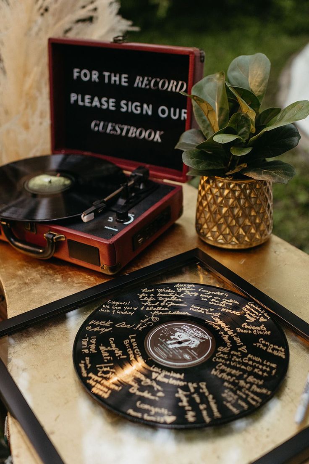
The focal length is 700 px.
Operator: How far does the camera sit from the black vinyl record at column 180, row 355? Give it in m.
Robot: 1.04 m.
Operator: I'd like the distance from the camera to the spot at column 1, row 338. Give it in m.
Robot: 1.10 m.
Operator: Calculate the distance from the gold textured planter at column 234, row 212 to the green leaf at column 214, row 95. Give it in m.
Robot: 0.21 m.
Operator: The spot at column 3, row 109 or the green leaf at column 214, row 95, which one's closer?
Robot: The green leaf at column 214, row 95.
Operator: Depth reading at the turntable lid at column 122, row 102? Give it in m.
Robot: 1.47 m.
Operator: Give the 3D distance separating the black vinyl record at column 180, row 355 and the spot at column 138, row 319. Give it in m.
Robot: 0.10 m.
Operator: Is the separation between the spot at column 138, row 319 and the camera under 0.6 m? Yes or no?
Robot: No.
